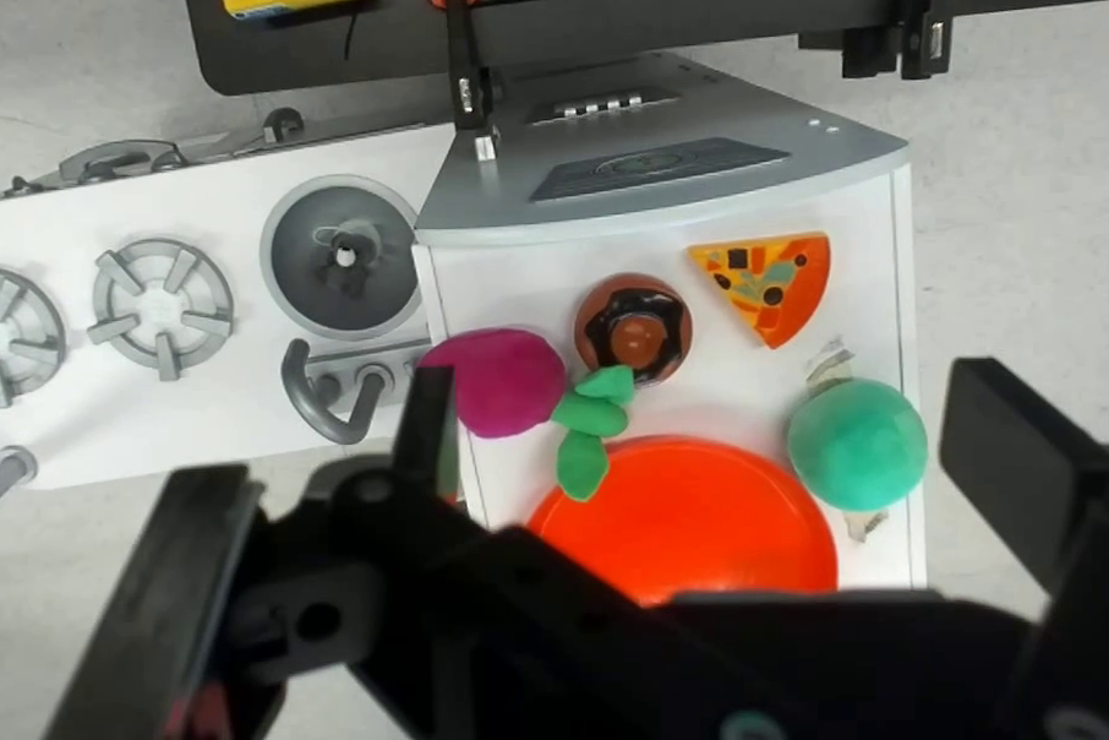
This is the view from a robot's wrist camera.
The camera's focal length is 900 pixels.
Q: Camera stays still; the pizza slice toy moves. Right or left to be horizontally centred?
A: Left.
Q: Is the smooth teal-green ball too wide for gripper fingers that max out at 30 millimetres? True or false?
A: True.
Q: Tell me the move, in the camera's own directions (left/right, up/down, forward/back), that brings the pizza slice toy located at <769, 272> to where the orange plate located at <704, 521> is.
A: Left: 22 millimetres, down: 141 millimetres and forward: 59 millimetres.
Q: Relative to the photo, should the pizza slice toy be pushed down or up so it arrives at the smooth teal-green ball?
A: Down.
